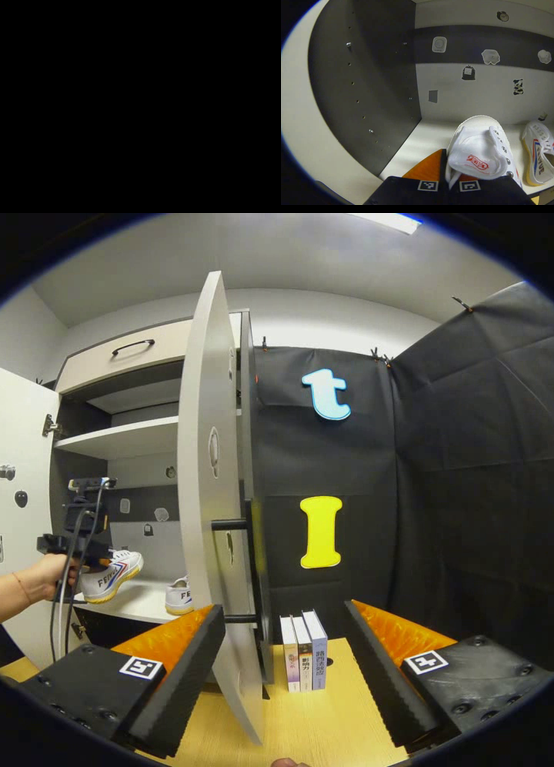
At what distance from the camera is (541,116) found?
0.213 meters

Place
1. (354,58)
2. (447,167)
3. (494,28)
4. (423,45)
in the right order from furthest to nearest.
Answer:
1. (423,45)
2. (494,28)
3. (354,58)
4. (447,167)

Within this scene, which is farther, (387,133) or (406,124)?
(406,124)

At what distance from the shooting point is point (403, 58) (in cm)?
26.5

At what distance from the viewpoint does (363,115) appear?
0.183m

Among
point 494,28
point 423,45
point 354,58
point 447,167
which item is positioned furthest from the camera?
point 423,45

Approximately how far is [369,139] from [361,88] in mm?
102

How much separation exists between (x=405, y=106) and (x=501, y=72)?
0.867ft

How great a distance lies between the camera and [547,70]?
0.498 ft

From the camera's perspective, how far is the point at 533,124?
0.192m

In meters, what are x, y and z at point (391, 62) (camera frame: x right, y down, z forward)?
(-0.057, -0.091, 0.229)

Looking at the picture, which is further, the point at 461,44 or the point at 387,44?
the point at 461,44

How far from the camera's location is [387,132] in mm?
245

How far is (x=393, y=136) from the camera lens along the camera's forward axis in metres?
0.266

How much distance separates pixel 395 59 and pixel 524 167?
1.279 ft

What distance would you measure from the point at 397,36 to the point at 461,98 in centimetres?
24.4

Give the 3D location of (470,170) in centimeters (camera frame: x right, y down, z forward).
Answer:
(4.2, 7.3, 8.4)

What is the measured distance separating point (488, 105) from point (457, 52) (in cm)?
18.6

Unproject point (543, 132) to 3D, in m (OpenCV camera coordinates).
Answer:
(0.271, 0.089, 0.141)

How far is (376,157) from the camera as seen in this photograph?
208mm

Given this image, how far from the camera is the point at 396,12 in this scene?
18.3cm

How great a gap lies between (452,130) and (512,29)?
0.356m

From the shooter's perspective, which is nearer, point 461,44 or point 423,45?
point 461,44
